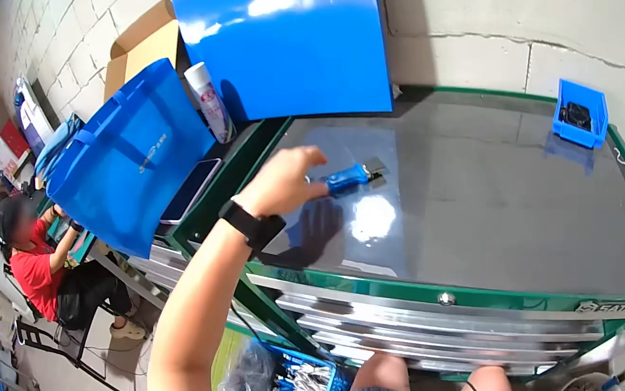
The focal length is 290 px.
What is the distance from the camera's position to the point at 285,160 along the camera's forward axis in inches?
13.33

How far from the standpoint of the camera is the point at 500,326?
1.131ft

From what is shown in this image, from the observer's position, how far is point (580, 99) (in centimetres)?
37.5

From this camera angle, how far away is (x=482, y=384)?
0.442 m

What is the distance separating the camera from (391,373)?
21.17 inches

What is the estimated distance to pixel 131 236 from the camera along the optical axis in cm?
49.2

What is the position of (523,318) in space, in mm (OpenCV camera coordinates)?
(312, 185, 327)

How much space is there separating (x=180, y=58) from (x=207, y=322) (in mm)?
610

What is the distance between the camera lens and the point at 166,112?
54.2 centimetres

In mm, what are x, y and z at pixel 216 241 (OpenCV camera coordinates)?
(-101, 45, 289)

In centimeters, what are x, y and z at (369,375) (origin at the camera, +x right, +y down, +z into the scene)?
(10.9, 39.9, 55.5)

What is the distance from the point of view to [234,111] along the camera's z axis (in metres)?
0.700

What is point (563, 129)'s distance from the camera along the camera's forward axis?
0.362 m
